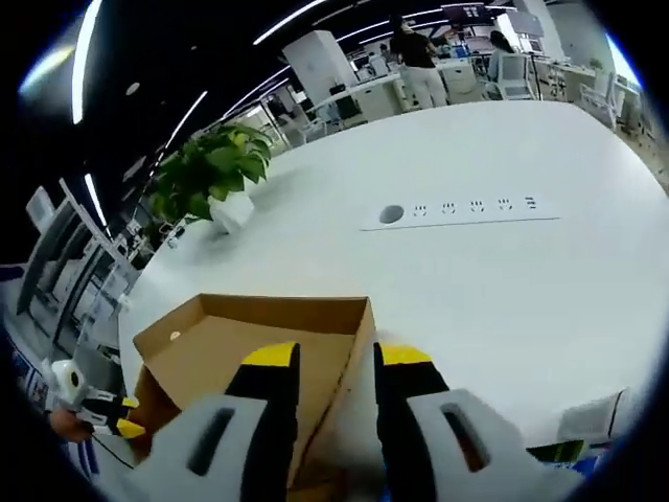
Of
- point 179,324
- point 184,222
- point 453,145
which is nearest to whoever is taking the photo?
point 179,324

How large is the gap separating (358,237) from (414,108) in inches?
104.18

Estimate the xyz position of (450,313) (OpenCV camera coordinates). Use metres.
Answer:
(0.108, 0.062, 0.181)

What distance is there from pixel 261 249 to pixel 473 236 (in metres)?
0.371

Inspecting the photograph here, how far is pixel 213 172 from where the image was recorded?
438mm

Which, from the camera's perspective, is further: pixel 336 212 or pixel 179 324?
pixel 336 212

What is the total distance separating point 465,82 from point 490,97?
1.228 ft

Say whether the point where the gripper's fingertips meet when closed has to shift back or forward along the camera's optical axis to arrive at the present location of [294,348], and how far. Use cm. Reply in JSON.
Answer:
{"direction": "back", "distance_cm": 3.0}

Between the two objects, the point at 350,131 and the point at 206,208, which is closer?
the point at 206,208

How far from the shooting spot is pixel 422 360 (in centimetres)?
8.1

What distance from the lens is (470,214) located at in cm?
24.4

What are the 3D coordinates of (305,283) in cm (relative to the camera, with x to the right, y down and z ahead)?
(-4.1, 5.1, 30.1)

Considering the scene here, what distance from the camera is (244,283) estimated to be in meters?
0.371

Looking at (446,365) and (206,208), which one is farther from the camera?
(206,208)

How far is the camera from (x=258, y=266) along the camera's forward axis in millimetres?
388

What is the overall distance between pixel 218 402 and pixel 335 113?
14.737 ft

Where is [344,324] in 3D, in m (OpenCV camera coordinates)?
(0.008, 0.072, 0.194)

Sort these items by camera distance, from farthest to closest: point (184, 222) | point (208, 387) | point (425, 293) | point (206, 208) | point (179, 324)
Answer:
point (184, 222), point (206, 208), point (179, 324), point (425, 293), point (208, 387)

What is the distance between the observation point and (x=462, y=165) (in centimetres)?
31.9

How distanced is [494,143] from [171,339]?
670 millimetres

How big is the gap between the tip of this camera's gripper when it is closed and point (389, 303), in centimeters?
10.3

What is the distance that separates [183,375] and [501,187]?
0.475 m

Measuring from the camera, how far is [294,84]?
437.1 centimetres

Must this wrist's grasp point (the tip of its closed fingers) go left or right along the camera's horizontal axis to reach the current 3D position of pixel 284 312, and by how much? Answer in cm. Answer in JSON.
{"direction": "left", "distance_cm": 6.5}

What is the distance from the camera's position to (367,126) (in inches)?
28.11

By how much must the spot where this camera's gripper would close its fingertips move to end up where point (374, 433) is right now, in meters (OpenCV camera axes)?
(0.022, 0.101, 0.005)

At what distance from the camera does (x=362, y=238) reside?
0.310 meters
